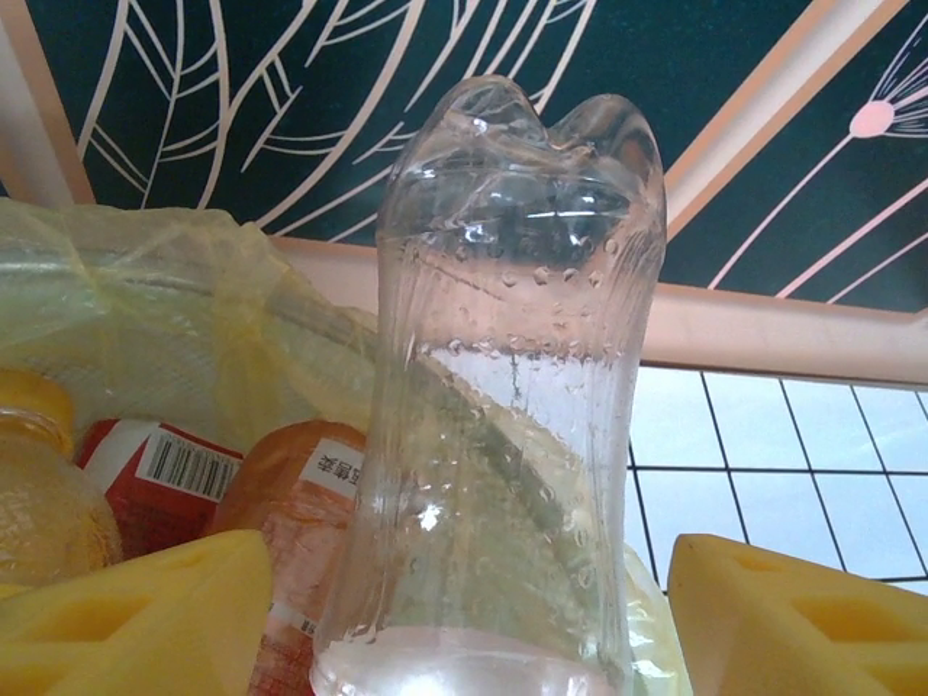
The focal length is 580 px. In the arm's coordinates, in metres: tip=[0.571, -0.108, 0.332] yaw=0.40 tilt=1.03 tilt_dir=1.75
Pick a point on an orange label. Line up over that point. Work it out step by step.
Orange label: pixel (297, 500)
Where the gripper would land: (295, 652)
Gap right in the image ≈ -0.025 m
Gap up in the image ≈ 0.024 m
Image right, in the arm's axes = (cos(yaw), sin(yaw)) = (cos(0.40), sin(0.40)) = (0.921, 0.389)
Image up, in the arm's axes = (-sin(yaw), cos(yaw)) = (-0.389, 0.921)
Move = gap right * image right + gap up * image up = -0.025 * (0.921, 0.389) + 0.024 * (-0.389, 0.921) = (-0.032, 0.012) m
Target = tip + move = (0.571, -0.108) + (-0.032, 0.012) = (0.539, -0.096) m
Length of the move = sqrt((-0.032)^2 + 0.012^2) = 0.034 m
Already lined up (within 0.02 m)? 0.034 >= 0.02, so no
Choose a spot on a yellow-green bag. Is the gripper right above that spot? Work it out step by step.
Yellow-green bag: pixel (160, 305)
Where the gripper would land: (295, 652)
Gap right in the image ≈ -0.067 m
Gap up in the image ≈ 0.065 m
Image right, in the arm's axes = (cos(yaw), sin(yaw)) = (cos(0.40), sin(0.40)) = (0.921, 0.389)
Image up, in the arm's axes = (-sin(yaw), cos(yaw)) = (-0.389, 0.921)
Move = gap right * image right + gap up * image up = -0.067 * (0.921, 0.389) + 0.065 * (-0.389, 0.921) = (-0.087, 0.034) m
Target = tip + move = (0.571, -0.108) + (-0.087, 0.034) = (0.484, -0.074) m
Length of the move = sqrt((-0.087)^2 + 0.034^2) = 0.093 m
Lined up (within 0.02 m)? 0.093 >= 0.02, so no
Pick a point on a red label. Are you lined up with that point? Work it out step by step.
Red label: pixel (152, 479)
Where the gripper would land: (295, 652)
Gap right in the image ≈ -0.068 m
Gap up in the image ≈ 0.039 m
Image right, in the arm's axes = (cos(yaw), sin(yaw)) = (cos(0.40), sin(0.40)) = (0.921, 0.389)
Image up, in the arm's axes = (-sin(yaw), cos(yaw)) = (-0.389, 0.921)
Move = gap right * image right + gap up * image up = -0.068 * (0.921, 0.389) + 0.039 * (-0.389, 0.921) = (-0.078, 0.009) m
Target = tip + move = (0.571, -0.108) + (-0.078, 0.009) = (0.493, -0.099) m
Length of the move = sqrt((-0.078)^2 + 0.009^2) = 0.079 m
Lined up (within 0.02 m)? 0.079 >= 0.02, so no
